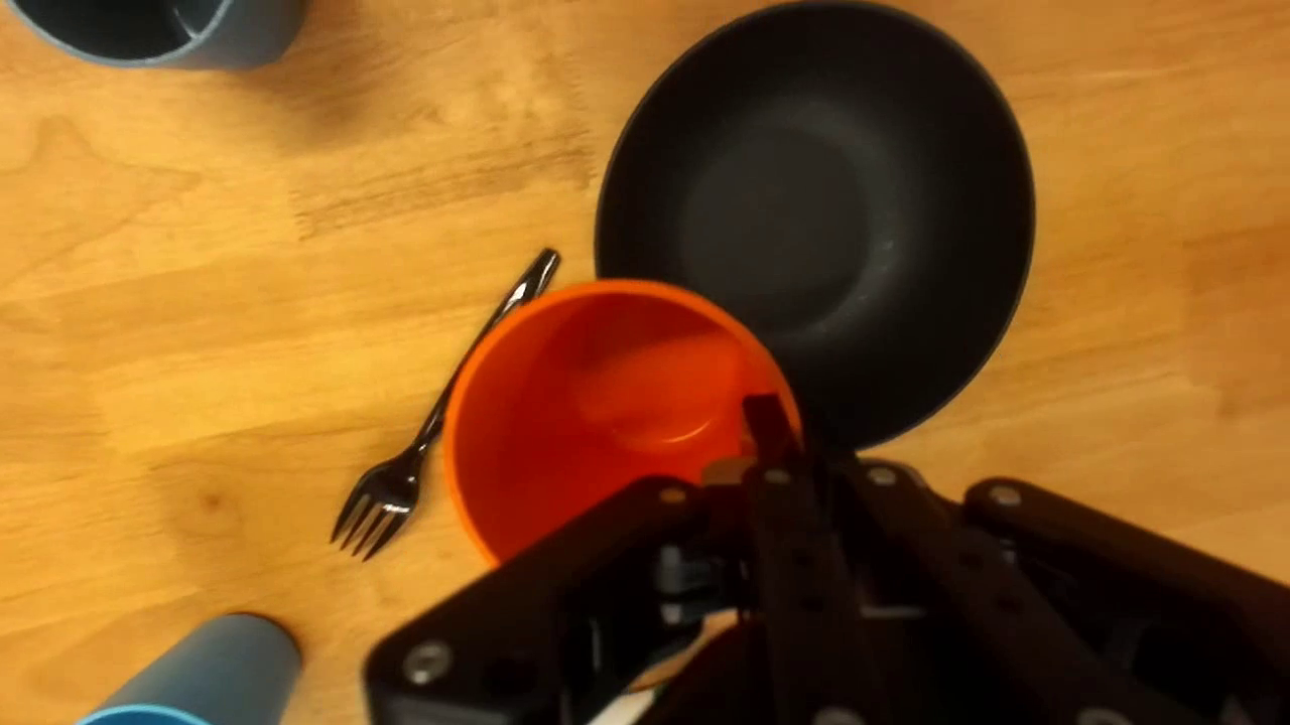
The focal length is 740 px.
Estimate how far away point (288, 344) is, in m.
0.340
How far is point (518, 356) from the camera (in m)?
0.196
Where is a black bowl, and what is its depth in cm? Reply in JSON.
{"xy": [817, 194], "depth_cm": 33.3}
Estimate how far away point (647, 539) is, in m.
0.109
